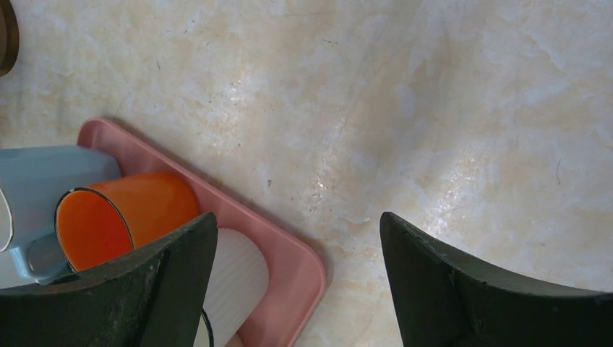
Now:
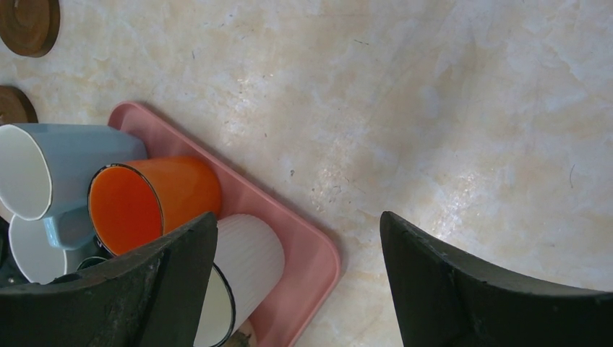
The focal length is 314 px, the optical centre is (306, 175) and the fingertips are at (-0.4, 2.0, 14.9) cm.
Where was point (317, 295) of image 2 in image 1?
[304, 307]
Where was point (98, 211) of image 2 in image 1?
[67, 238]
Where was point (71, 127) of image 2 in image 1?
[34, 151]
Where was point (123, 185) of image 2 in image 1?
[89, 209]
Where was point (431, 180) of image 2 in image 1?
[413, 183]
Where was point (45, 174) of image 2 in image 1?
[3, 204]
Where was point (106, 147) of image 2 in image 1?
[74, 168]
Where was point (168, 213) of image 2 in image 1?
[138, 236]
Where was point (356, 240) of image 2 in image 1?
[340, 249]
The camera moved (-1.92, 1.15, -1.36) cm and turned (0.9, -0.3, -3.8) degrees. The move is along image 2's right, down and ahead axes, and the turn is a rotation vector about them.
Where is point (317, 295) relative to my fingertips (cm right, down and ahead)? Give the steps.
In image 1: (304, 307)
Lens distortion: small
Without the rotation = (304, 307) rotated by (-0.9, 0.3, 3.8) degrees = (297, 312)
Parallax in x = 297 - 317 = -20 px
Pixels from centre = 297 - 306 = -9 px
Depth = (focal length * move right - pixels from centre * move ahead) / parallax = (314 * (-1.92) - (-9) * (-1.36)) / (-20) = (-602.88 - 12.24) / (-20) = -615.12 / (-20) = 30.8 cm
Right of the camera = (x - centre x) * depth / focal length = (317 - 306) * 30.8 / 314 = 1.1 cm
Down from the camera = (y - centre y) * depth / focal length = (295 - 175) * 30.8 / 314 = 11.8 cm
Offset = (right, down, depth) - fingertips = (1.1, 11.8, 30.8) - (-0.4, 2.0, 14.9) = (1.5, 9.8, 15.9) cm
Between the fingers? no
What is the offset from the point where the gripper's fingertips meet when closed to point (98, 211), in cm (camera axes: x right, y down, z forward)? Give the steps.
In image 1: (67, 238)
Lens distortion: small
Without the rotation = (67, 238) rotated by (-0.9, 0.3, 3.8) degrees = (65, 227)
Parallax in x = 65 - 98 = -33 px
Pixels from centre = 65 - 306 = -241 px
Depth = (focal length * move right - pixels from centre * move ahead) / parallax = (314 * (-1.92) - (-241) * (-1.36)) / (-33) = (-602.88 - 327.76) / (-33) = -930.64 / (-33) = 28.2 cm
Right of the camera ~ -19.0 cm
Down from the camera ~ 3.3 cm
Offset = (right, down, depth) - fingertips = (-19.0, 3.3, 28.2) - (-0.4, 2.0, 14.9) = (-18.6, 1.3, 13.3) cm
Between the fingers? no
